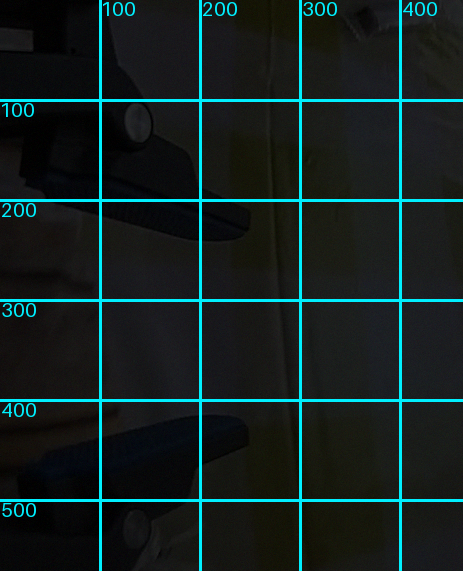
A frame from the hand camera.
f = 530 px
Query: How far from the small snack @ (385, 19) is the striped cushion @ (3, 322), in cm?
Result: 23.2 cm
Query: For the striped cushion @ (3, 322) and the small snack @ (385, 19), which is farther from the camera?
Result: The small snack
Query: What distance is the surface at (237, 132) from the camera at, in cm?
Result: 20.8 cm
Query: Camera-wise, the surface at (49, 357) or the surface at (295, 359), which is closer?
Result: The surface at (49, 357)
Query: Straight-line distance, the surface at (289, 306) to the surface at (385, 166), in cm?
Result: 8.6 cm
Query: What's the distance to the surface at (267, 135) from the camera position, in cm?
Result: 21.2 cm
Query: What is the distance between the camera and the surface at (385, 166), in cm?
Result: 23.1 cm
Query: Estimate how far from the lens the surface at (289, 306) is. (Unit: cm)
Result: 19.7 cm
